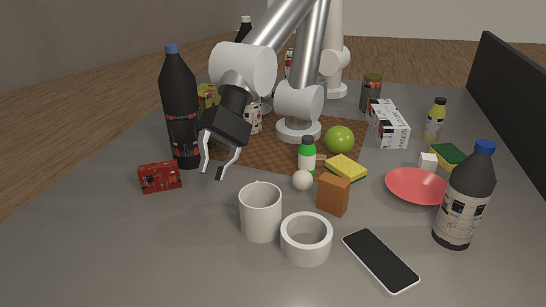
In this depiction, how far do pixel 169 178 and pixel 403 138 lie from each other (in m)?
0.640

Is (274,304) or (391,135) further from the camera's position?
(391,135)

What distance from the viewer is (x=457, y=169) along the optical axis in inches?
22.38

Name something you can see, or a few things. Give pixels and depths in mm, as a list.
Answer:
- plate (416,185): 787 mm
- bottle (307,154): 795 mm
- sponge (345,168): 814 mm
- jar (370,89): 1097 mm

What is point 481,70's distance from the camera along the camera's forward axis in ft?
3.955

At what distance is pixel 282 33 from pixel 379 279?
1.808 feet

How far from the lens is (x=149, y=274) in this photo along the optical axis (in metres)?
0.582

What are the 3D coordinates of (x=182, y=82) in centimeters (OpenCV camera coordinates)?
(-20.6, -16.2, 74.3)

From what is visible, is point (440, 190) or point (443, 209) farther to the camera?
point (440, 190)

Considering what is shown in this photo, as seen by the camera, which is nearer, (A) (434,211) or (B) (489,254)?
(B) (489,254)

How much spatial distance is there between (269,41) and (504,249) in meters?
0.635

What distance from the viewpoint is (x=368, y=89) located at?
109.9 centimetres

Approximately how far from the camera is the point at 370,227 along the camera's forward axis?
26.58 inches

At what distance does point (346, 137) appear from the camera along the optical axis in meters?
0.870

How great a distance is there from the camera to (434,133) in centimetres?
95.7

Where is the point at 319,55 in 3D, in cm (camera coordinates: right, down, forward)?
(13.0, -27.4, 90.6)

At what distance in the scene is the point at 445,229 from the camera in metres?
0.611

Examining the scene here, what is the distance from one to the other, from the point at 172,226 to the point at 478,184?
0.579 m
